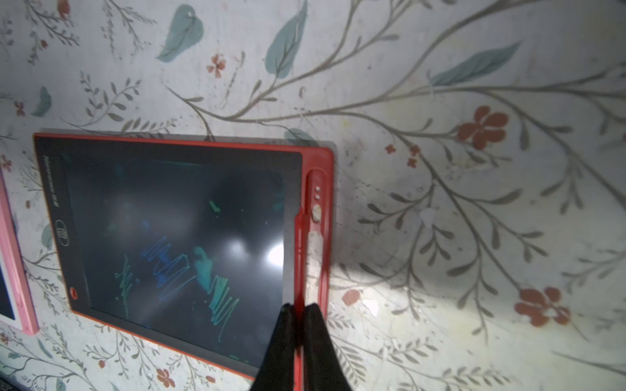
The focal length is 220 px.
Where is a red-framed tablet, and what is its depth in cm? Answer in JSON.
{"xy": [183, 223], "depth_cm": 13.4}
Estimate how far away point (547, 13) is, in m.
0.075
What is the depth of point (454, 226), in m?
0.096
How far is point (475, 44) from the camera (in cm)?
8.2
